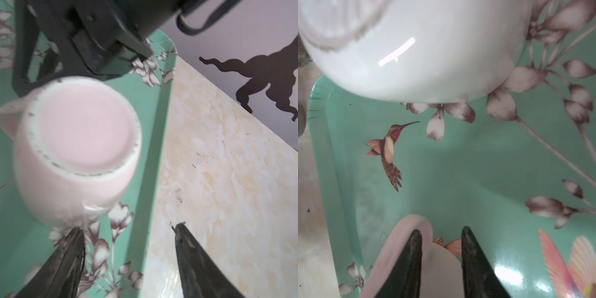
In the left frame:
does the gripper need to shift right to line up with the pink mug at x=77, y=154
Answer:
nope
